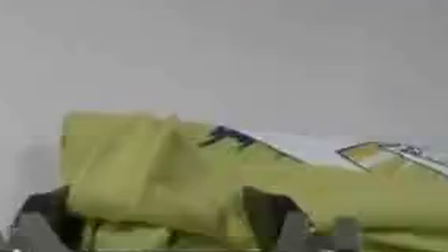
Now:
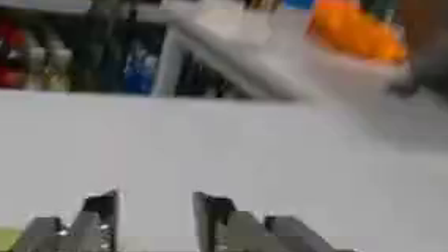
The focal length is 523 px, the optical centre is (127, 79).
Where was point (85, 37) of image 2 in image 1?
out of view
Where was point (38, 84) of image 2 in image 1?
hidden
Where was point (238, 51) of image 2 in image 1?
out of view
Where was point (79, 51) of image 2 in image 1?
out of view
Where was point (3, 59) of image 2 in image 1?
out of view
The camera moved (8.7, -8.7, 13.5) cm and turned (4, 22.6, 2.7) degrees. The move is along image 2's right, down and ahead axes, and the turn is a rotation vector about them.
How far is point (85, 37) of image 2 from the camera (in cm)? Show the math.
In image 1: out of view, so can't triangulate
Depth ≈ 135.8 cm
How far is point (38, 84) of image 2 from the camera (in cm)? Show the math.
In image 1: hidden, so can't triangulate
Depth ≈ 134.5 cm
